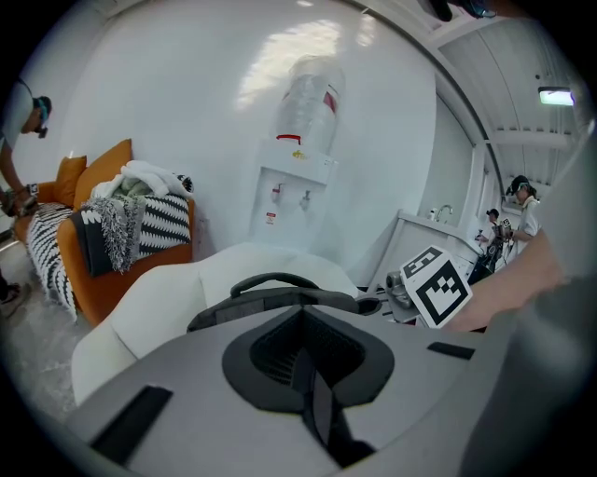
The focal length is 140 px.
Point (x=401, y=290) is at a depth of 15.0 cm.
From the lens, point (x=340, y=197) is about 84.0 cm away.
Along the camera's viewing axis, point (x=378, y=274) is 106.5 cm out.
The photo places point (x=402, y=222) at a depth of 92.2 cm.
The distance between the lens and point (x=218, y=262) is 34.2 cm.
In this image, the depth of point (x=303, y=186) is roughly 48.3 cm.
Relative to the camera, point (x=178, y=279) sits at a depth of 26.9 cm.
